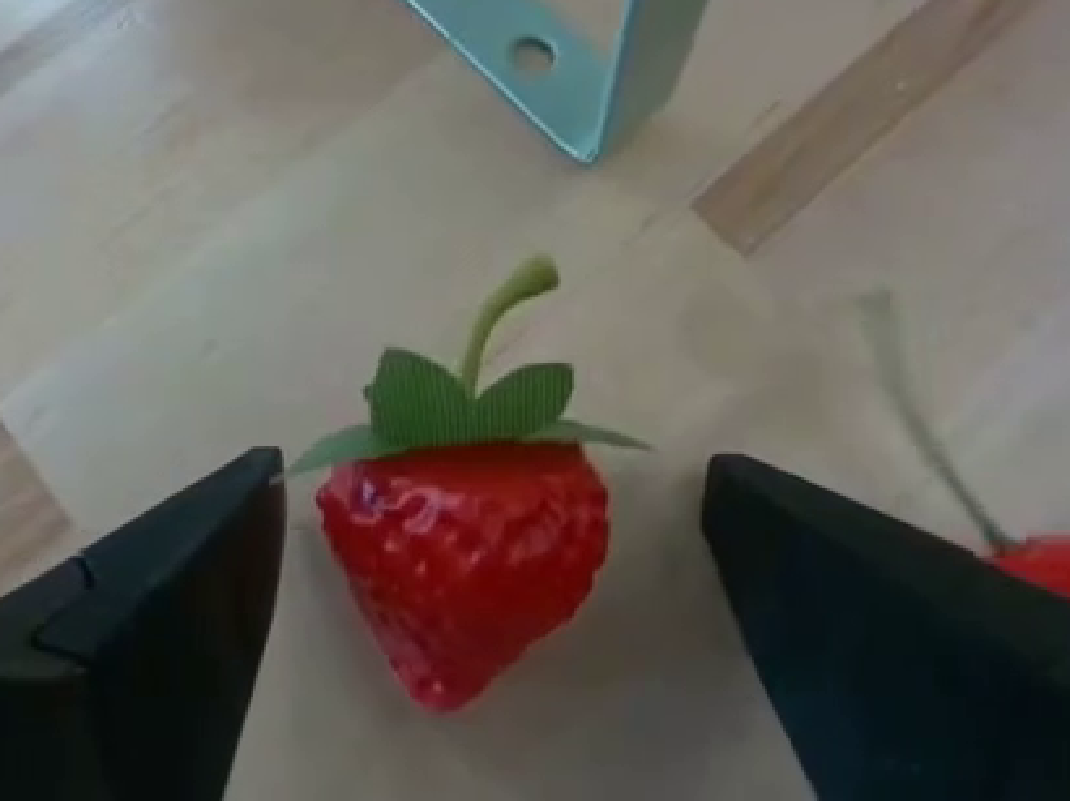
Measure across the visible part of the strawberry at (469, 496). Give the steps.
Actual span ≈ 3.3 cm
Endpoints: (342, 564), (598, 428)
Apparent span = √((598 − 342)² + (564 − 428)²) = 290 px
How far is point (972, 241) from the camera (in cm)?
11.7
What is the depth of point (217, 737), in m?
0.083
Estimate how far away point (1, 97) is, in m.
0.134
